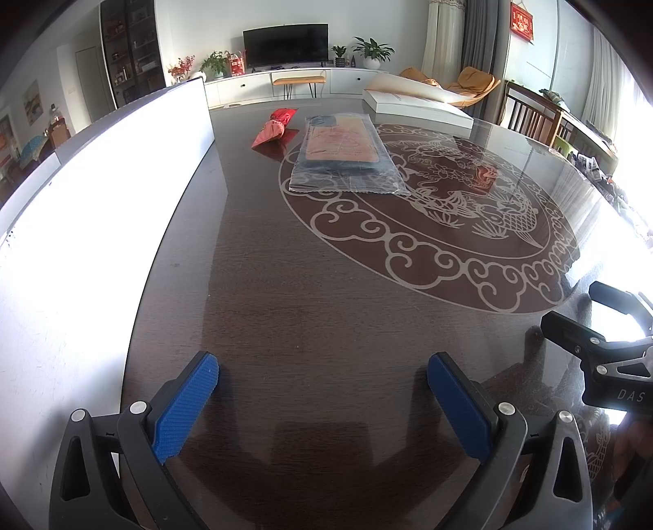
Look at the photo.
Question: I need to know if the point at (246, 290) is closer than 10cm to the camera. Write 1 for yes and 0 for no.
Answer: 0

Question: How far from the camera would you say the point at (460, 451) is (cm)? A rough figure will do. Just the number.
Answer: 9

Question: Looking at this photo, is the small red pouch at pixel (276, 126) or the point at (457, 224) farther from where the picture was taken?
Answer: small red pouch at pixel (276, 126)

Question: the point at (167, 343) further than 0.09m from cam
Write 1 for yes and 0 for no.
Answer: 1

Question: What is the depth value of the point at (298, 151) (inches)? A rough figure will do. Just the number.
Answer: 10

